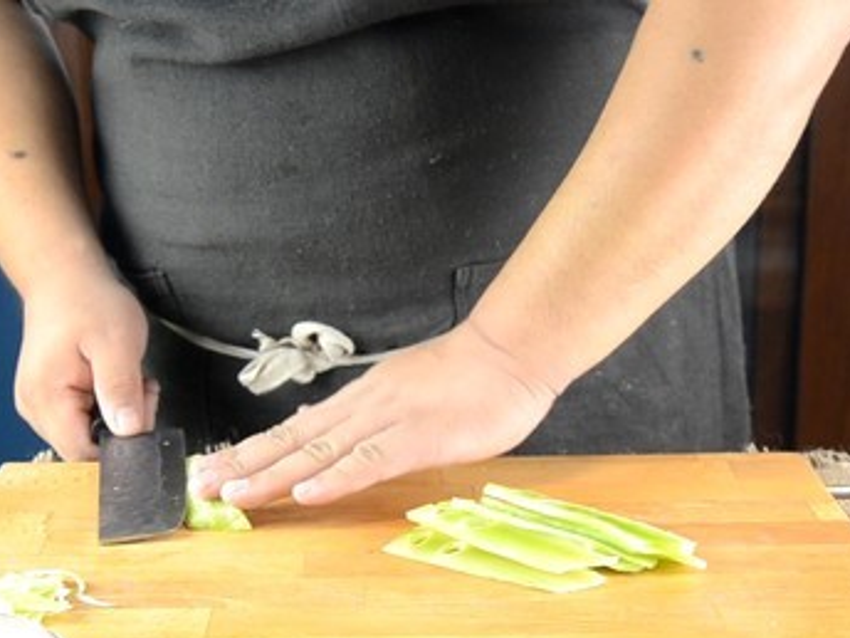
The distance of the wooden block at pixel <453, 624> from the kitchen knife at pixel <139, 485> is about 22 cm.
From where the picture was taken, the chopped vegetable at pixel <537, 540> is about 125 cm away.
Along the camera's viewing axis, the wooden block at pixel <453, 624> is 119 cm out.
